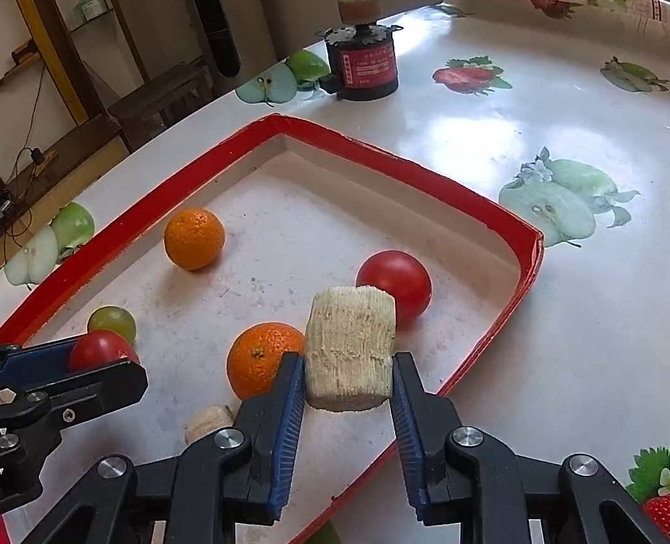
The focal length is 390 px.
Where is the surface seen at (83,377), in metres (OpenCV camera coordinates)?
(-0.092, 0.039, 0.119)

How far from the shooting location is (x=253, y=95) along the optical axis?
0.326 m

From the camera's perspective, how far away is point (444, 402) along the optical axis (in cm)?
9.5

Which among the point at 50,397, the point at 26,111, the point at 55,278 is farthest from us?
the point at 26,111

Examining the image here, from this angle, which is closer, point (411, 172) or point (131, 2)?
point (411, 172)

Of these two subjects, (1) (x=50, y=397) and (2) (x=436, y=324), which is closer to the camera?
(1) (x=50, y=397)

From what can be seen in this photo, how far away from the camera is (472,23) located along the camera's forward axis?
40.7 cm

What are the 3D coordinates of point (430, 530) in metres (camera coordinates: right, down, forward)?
(0.035, 0.097, 0.120)

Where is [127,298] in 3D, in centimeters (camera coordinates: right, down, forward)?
(-12.7, 1.7, 21.7)

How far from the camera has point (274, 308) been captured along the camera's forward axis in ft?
0.634

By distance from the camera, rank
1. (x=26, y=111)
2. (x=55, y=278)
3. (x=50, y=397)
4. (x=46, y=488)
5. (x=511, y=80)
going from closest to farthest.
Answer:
(x=50, y=397) → (x=46, y=488) → (x=55, y=278) → (x=511, y=80) → (x=26, y=111)

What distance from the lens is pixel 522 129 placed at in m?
0.253

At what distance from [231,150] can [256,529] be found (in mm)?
228

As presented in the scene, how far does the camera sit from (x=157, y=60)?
1692mm

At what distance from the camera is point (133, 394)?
137 mm

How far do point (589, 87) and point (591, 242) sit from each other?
0.690 ft

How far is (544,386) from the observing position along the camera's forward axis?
0.475 feet

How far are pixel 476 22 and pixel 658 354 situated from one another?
0.456 meters

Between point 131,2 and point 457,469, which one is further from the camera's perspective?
point 131,2

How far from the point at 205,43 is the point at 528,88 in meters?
1.830

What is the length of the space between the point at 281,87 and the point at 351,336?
29.4 cm

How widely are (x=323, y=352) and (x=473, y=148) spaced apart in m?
0.197

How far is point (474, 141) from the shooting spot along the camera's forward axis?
254 millimetres
